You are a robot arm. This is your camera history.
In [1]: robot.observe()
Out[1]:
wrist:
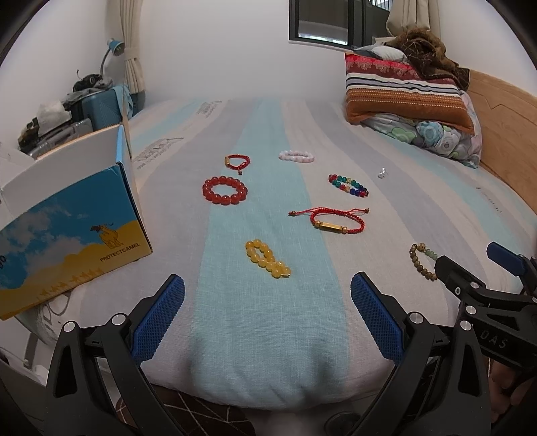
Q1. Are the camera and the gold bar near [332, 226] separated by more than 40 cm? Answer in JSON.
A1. {"estimate": false}

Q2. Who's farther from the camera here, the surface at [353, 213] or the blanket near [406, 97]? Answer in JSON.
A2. {"estimate": "blanket near [406, 97]"}

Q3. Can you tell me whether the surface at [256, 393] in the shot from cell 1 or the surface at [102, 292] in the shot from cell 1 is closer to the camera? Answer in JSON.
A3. {"estimate": "surface at [256, 393] in the shot from cell 1"}

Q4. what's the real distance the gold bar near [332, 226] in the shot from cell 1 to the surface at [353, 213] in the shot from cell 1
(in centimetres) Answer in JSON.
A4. {"estimate_cm": 5.7}

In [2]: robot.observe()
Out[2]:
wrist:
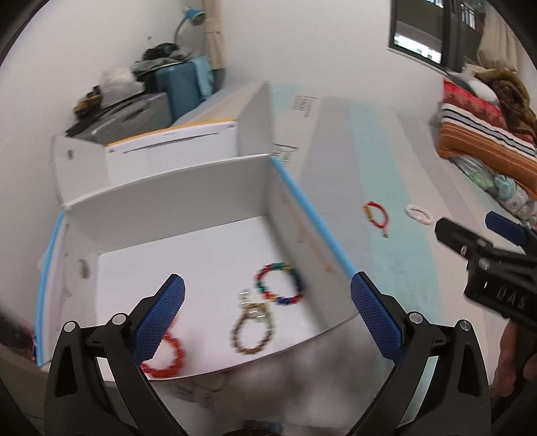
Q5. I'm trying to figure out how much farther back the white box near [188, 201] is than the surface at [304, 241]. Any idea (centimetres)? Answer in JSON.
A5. {"estimate_cm": 4.8}

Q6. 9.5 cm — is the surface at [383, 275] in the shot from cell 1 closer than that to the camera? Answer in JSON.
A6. {"estimate": false}

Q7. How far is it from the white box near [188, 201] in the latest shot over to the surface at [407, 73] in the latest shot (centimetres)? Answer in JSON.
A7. {"estimate_cm": 133.2}

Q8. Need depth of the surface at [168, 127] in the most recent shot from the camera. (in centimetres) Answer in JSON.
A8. {"estimate_cm": 81.4}

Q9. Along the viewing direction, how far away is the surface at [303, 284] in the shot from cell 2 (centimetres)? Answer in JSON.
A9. {"estimate_cm": 27.4}

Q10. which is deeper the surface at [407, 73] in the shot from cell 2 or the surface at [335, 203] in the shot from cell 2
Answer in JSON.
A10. {"estimate": "surface at [407, 73] in the shot from cell 2"}

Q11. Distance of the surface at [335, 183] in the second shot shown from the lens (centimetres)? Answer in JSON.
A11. {"estimate_cm": 46.0}

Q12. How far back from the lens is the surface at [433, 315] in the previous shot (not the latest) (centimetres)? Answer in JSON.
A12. {"estimate_cm": 15.8}

